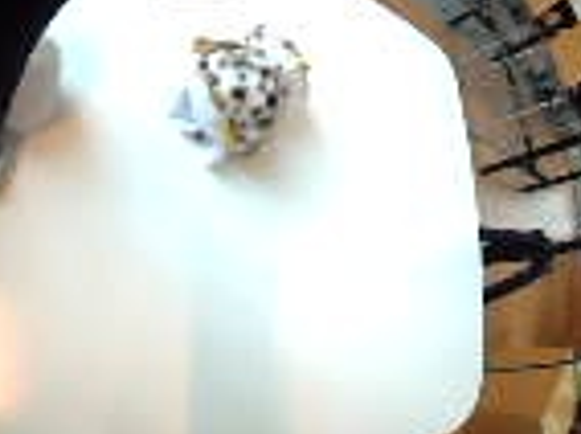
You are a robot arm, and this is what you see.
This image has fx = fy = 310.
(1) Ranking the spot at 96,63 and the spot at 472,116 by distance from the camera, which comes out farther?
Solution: spot at 472,116
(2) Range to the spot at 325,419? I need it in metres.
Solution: 0.306
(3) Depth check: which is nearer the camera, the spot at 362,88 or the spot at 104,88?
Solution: spot at 104,88
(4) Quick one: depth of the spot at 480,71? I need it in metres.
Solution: 2.120
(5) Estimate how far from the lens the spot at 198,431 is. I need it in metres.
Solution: 0.247
